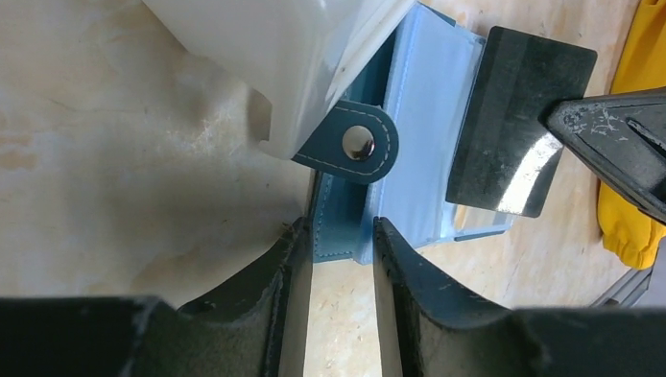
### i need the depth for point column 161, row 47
10.7 cm

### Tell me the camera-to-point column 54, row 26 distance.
9.1 cm

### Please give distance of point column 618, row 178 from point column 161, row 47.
20.2 cm

